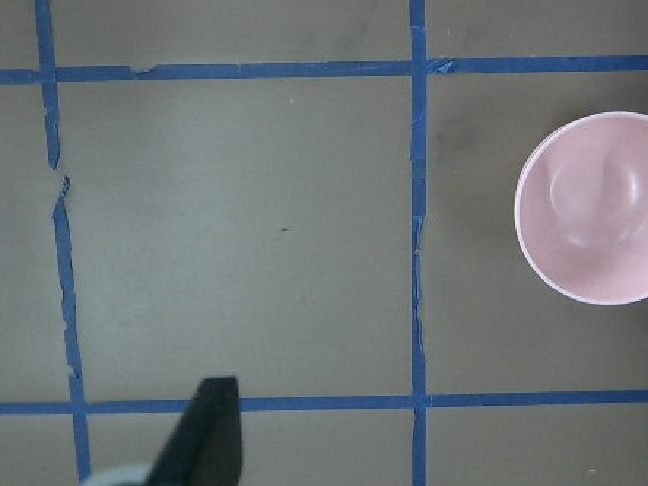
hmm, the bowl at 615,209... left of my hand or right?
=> Right.
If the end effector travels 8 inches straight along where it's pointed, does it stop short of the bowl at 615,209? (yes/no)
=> Yes.
